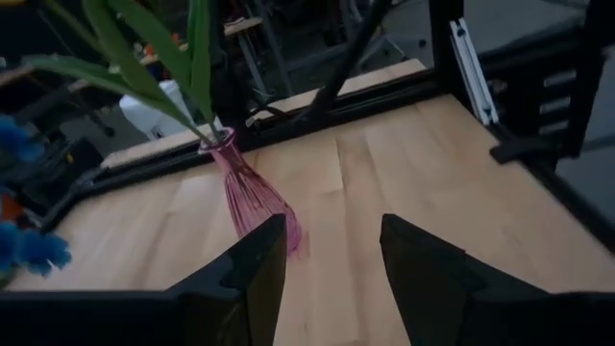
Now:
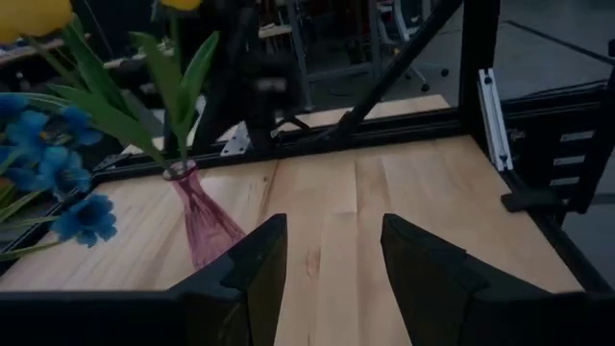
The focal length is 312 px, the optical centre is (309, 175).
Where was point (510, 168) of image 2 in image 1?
[496, 120]
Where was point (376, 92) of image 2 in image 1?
[345, 65]
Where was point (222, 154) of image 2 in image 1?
[199, 152]
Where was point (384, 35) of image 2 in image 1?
[356, 12]
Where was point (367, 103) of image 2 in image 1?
[338, 77]
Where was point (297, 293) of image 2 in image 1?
[289, 282]
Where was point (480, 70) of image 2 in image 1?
[451, 22]
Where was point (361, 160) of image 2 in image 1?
[342, 136]
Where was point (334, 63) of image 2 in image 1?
[310, 49]
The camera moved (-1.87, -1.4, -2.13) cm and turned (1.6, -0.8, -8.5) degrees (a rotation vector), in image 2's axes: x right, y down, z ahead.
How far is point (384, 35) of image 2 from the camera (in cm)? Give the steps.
Match in image 1: (356, 12)
Lens distortion: small
Without the rotation = (356, 12) rotated by (-1.6, 0.8, 8.5) degrees = (382, 31)
Disparity in y = 31 - 35 = -4 px, too small to triangulate
Depth by eye ≈ 261.4 cm
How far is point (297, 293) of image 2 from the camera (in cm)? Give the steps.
Match in image 1: (289, 282)
Lens distortion: small
Without the rotation = (289, 282) rotated by (-1.6, 0.8, 8.5) degrees = (277, 288)
Disparity in x = 277 - 297 = -20 px
Pixels from centre = 277 - 309 = -32 px
Depth = (focal length * move right - pixels from centre * move ahead) / disparity = (312 * (-1.87) - (-32) * (-2.13)) / (-20) = (-583.44 - 68.16) / (-20) = -651.6 / (-20) = 32.6 cm
